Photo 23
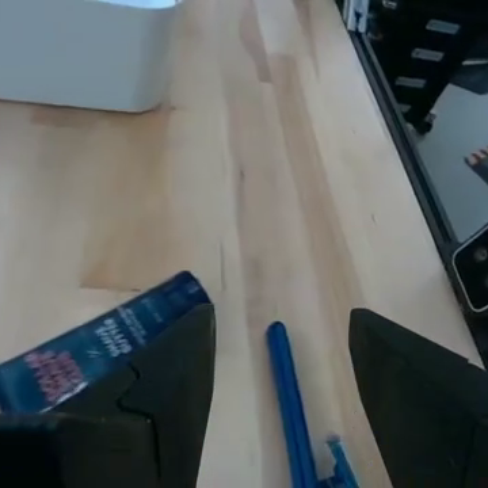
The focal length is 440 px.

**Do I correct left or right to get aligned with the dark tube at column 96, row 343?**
left

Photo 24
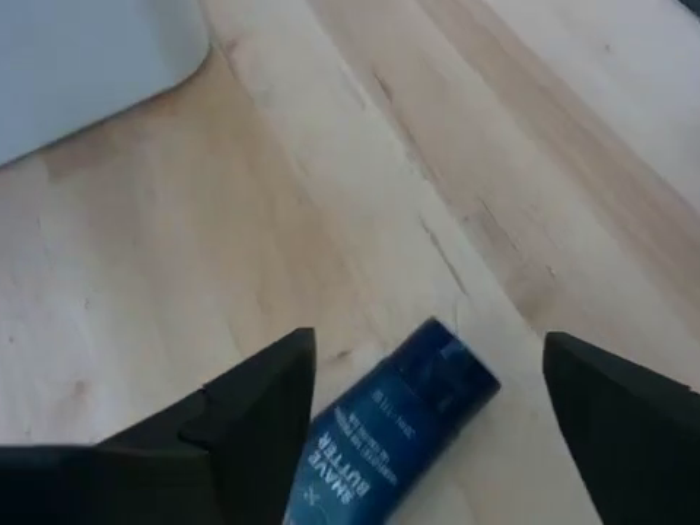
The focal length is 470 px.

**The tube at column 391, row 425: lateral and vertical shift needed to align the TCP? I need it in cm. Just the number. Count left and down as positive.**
(+0.9, +2.6)

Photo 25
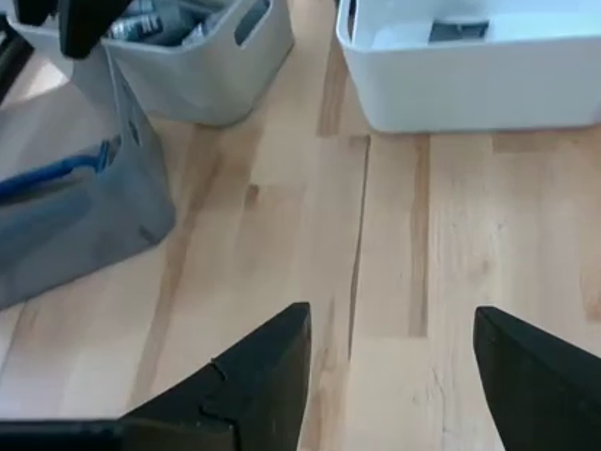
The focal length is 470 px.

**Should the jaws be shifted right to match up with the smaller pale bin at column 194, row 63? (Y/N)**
N

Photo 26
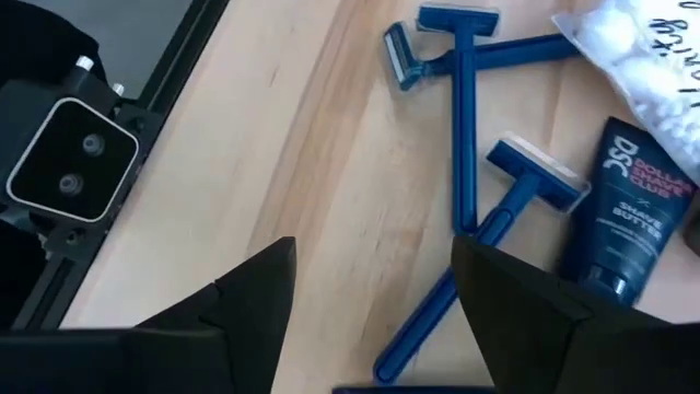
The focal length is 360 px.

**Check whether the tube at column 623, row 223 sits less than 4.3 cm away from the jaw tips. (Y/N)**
N

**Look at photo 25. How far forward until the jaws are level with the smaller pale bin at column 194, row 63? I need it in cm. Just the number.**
24.7

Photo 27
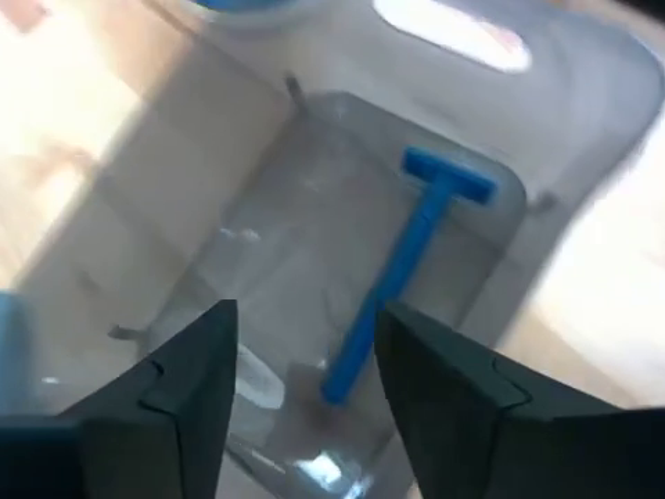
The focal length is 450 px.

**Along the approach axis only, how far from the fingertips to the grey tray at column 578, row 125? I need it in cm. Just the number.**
10.7

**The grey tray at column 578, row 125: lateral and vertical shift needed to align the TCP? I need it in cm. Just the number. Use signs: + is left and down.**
(-12.4, -3.6)

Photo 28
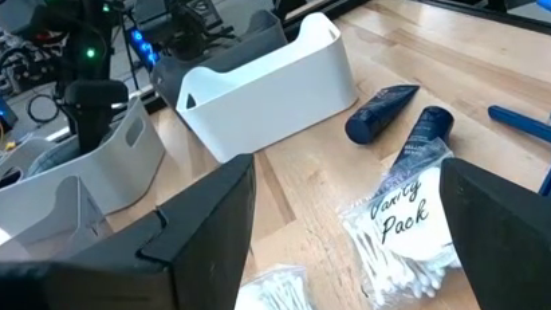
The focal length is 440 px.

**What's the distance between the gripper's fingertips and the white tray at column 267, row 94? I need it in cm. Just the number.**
32.2

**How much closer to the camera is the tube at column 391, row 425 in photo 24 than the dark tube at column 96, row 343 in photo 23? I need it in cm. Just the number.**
7.4

